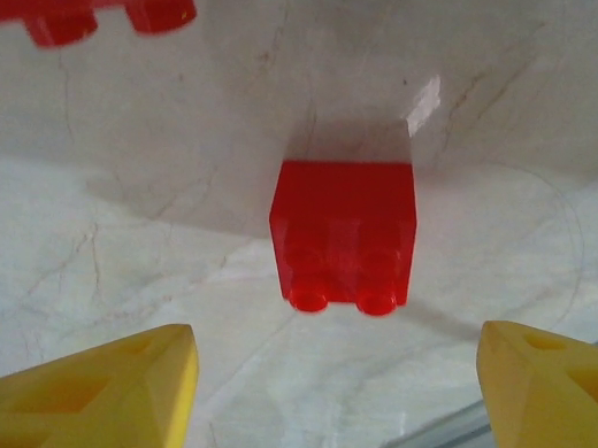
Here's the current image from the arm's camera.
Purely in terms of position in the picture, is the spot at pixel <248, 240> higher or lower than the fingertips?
Higher.
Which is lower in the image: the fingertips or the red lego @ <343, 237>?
The fingertips.
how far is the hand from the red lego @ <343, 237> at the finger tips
Roughly 2.2cm.
